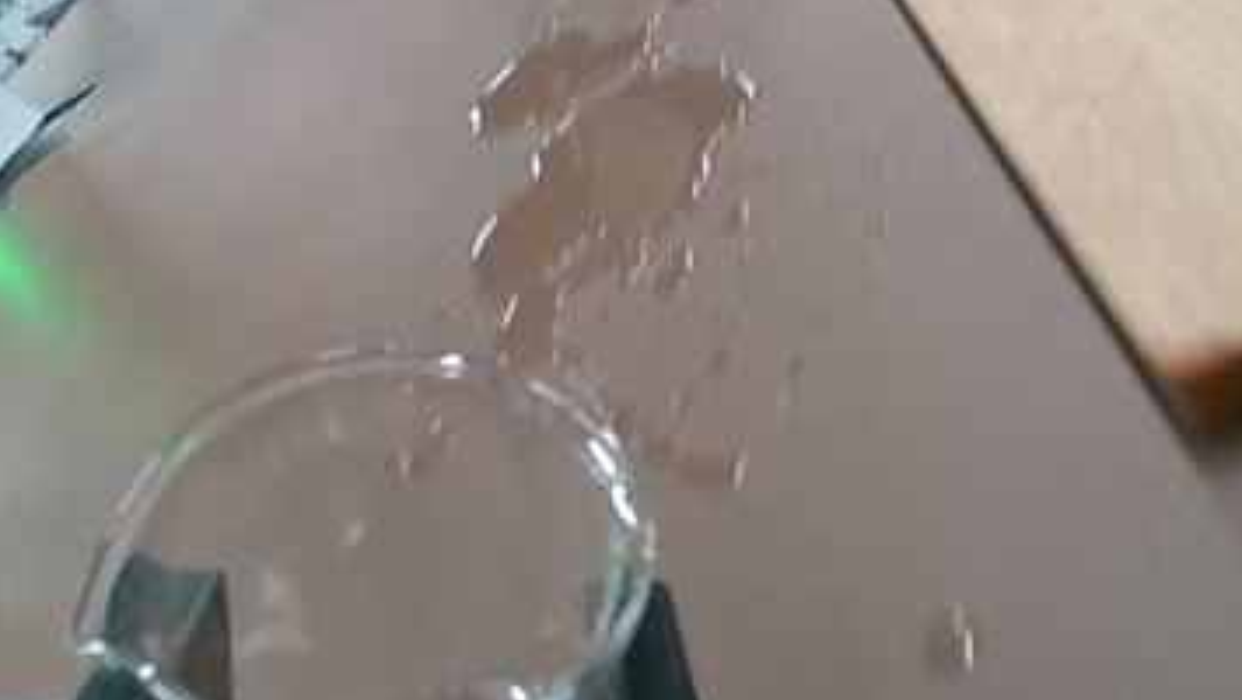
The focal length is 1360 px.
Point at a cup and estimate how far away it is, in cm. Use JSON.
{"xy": [421, 530], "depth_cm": 15.9}
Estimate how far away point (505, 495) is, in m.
0.16
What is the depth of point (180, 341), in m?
0.56
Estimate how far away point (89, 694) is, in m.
0.13
